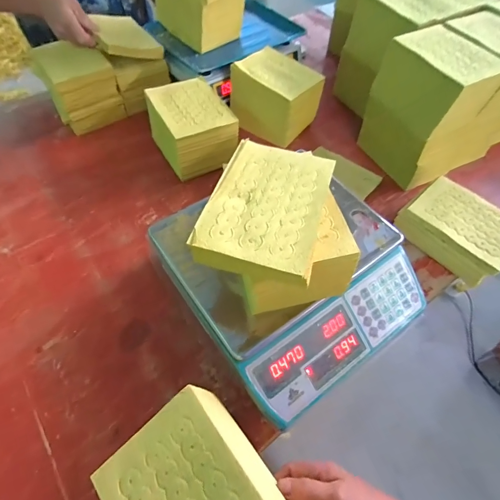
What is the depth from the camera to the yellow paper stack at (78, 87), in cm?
70.4
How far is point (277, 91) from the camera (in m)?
0.653
